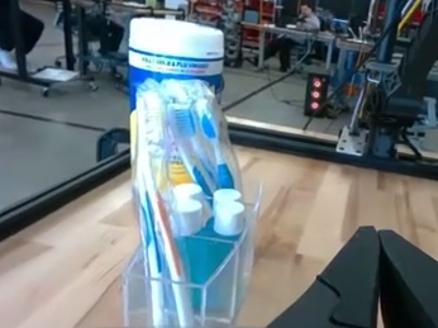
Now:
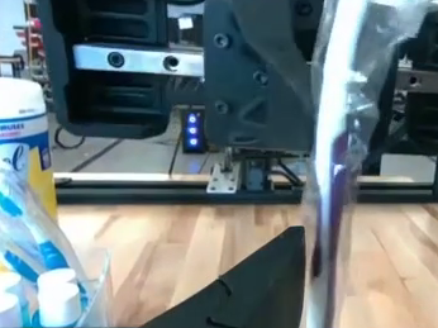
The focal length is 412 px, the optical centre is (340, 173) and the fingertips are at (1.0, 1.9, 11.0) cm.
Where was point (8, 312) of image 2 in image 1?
[195, 213]
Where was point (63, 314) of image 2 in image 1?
[231, 225]
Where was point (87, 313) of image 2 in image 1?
[247, 230]
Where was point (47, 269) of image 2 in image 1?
[219, 187]
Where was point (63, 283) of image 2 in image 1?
[232, 200]
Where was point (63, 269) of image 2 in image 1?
[231, 189]
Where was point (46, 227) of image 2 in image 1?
[227, 152]
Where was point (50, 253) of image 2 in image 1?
[223, 174]
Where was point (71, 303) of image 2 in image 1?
[237, 218]
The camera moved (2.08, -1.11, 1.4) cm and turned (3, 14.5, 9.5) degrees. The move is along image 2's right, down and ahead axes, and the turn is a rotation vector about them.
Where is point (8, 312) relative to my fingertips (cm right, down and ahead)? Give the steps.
Match in image 1: (195, 213)
Lens distortion: small
Corrected for the turn = (195, 213) rotated by (-3, -14.5, -9.5) degrees = (74, 278)
Shift in x = 74 − 8 = 66 px
Pixels from centre = 74 − 340 = -266 px
Depth = (focal length × move right − pixels from centre × move ahead) ÷ shift = (412 × 2.08 − (-266) × 1.4) ÷ 66 = (856.96 − (-372.4)) ÷ 66 = 1229.36 ÷ 66 = 18.6 cm
Right of the camera ≈ -15.2 cm
Down from the camera ≈ 6.4 cm
From the fingertips = (right, down, depth) − fingertips = (-15.2, 6.4, 18.6) − (1.0, 1.9, 11.0) = (-16.2, 4.5, 7.6) cm
Would the fingertips close on that exact spot? no
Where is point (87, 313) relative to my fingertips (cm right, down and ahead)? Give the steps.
Match in image 1: (247, 230)
Lens distortion: small
Corrected for the turn = (247, 230) rotated by (-3, -14.5, -9.5) degrees = (141, 284)
Shift in x = 141 − 87 = 54 px
Pixels from centre = 141 − 340 = -199 px
Depth = (focal length × move right − pixels from centre × move ahead) ÷ shift = (412 × 2.08 − (-199) × 1.4) ÷ 54 = (856.96 − (-278.6)) ÷ 54 = 1135.56 ÷ 54 = 21.0 cm
Right of the camera ≈ -13.0 cm
Down from the camera ≈ 7.3 cm
From the fingertips = (right, down, depth) − fingertips = (-13.0, 7.3, 21.0) − (1.0, 1.9, 11.0) = (-14.0, 5.4, 10.0) cm
Would the fingertips close on that exact spot? no
